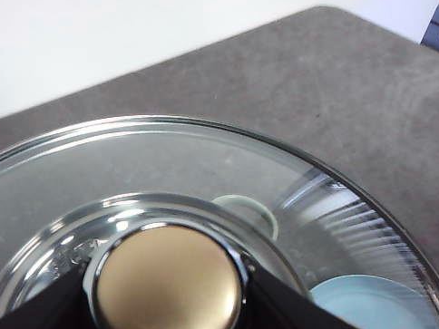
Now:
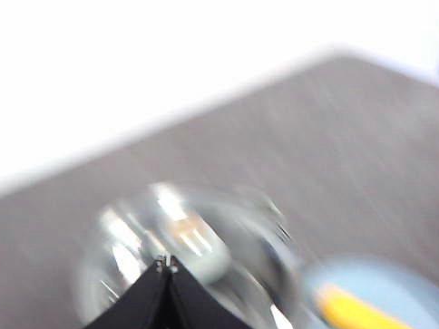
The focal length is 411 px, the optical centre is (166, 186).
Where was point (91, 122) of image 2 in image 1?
[20, 71]
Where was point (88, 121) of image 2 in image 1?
[17, 70]
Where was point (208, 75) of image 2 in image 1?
[174, 17]
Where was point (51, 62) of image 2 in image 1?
out of view
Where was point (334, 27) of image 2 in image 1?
out of view
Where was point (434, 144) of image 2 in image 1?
[434, 120]
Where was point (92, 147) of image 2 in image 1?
[23, 104]
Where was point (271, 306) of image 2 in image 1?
out of view
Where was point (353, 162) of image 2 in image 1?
[345, 139]
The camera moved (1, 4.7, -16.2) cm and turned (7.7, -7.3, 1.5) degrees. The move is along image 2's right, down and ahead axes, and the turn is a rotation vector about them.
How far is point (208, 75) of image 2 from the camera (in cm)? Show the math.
Same point in image 1: (174, 17)
Lens distortion: small
Corrected for the turn = (174, 17) rotated by (-7.7, 7.3, -1.5) degrees = (222, 76)
Shift in x = 222 - 208 = 14 px
Pixels from centre = 222 - 166 = 56 px
Depth = (focal length * move right - pixels from centre * move ahead) / shift = (411 * 1 - 56 * (-16.2)) / 14 = (411 - (-907.2)) / 14 = 1318.2 / 14 = 94.2 cm
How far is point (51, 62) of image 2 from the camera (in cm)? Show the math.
Same point in image 1: out of view, so can't triangulate
Estimated depth ≈ 74.4 cm
